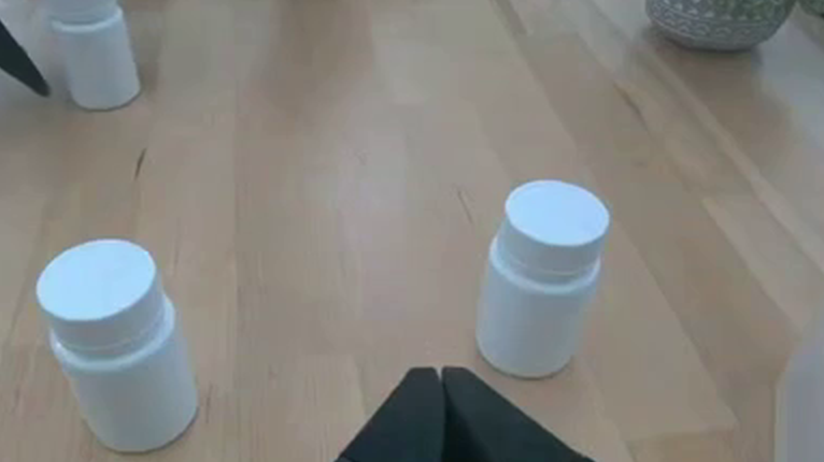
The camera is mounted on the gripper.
open gripper how much for the white bottle cap at (102, 297), in mm?
=> 33
